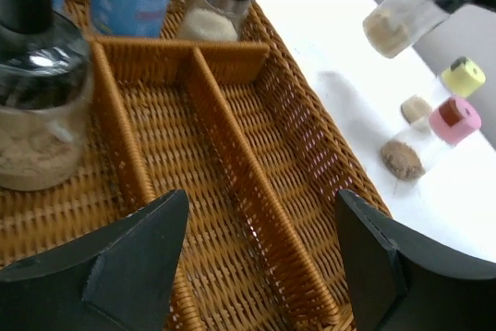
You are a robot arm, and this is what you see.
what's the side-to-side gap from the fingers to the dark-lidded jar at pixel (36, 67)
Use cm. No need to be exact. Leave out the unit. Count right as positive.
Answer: -11
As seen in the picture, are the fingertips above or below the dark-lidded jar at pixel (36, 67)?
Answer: below
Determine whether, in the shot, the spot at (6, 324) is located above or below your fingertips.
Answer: below
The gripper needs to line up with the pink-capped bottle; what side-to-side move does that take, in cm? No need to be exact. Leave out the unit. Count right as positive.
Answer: 18
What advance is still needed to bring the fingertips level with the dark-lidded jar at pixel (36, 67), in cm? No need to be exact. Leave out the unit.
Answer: 6
